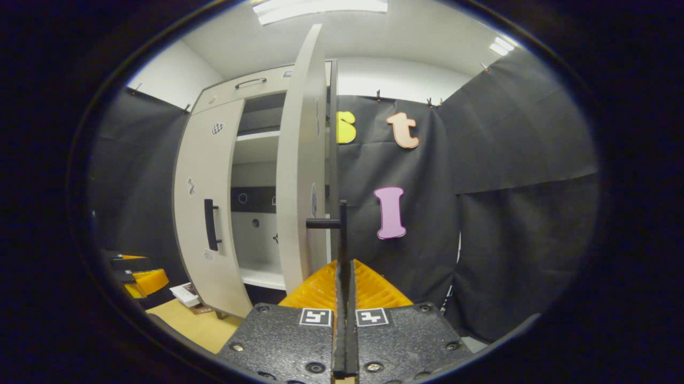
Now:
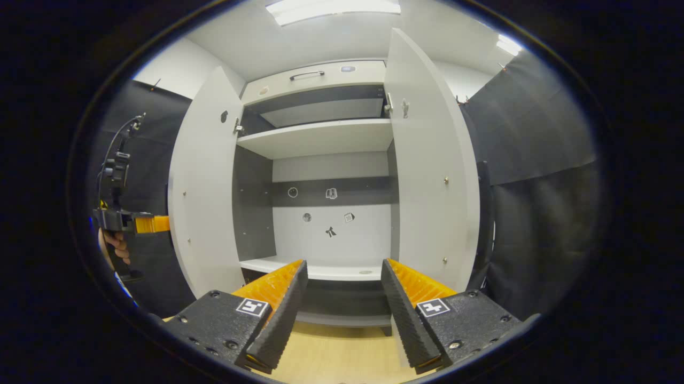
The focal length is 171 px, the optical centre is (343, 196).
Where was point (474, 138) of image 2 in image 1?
[439, 141]
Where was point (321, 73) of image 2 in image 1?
[263, 80]
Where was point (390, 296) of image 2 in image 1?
on the gripper
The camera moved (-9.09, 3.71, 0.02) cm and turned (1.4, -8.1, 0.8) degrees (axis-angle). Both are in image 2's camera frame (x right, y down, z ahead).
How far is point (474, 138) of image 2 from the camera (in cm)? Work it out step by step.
Same point in image 1: (439, 141)
Lens distortion: too large to triangulate
Depth ≈ 54.1 cm
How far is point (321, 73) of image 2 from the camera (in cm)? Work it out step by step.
Same point in image 1: (263, 80)
Lens distortion: too large to triangulate
Depth ≈ 30.7 cm
